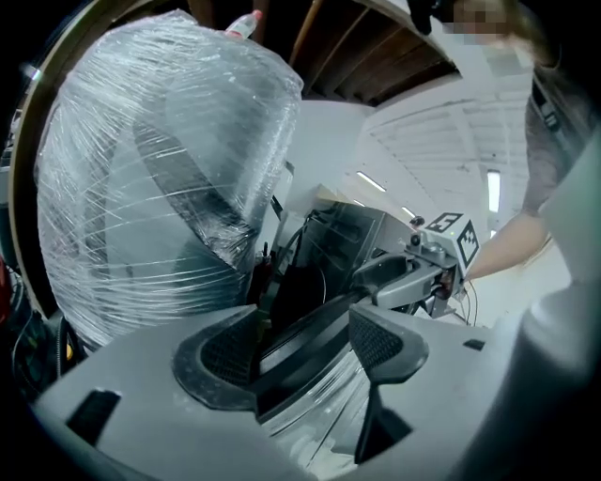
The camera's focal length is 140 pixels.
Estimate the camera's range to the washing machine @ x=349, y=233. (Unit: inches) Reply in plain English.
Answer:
Along the camera's viewing axis, the washing machine @ x=349, y=233 is 17.2 inches out.
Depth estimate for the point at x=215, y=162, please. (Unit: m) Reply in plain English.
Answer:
The z-distance from the camera to the point at x=215, y=162 is 0.199 metres.
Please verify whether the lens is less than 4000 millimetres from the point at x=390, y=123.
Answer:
yes
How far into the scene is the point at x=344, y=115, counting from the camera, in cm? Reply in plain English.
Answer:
The z-distance from the camera to the point at x=344, y=115 is 141.2 centimetres.
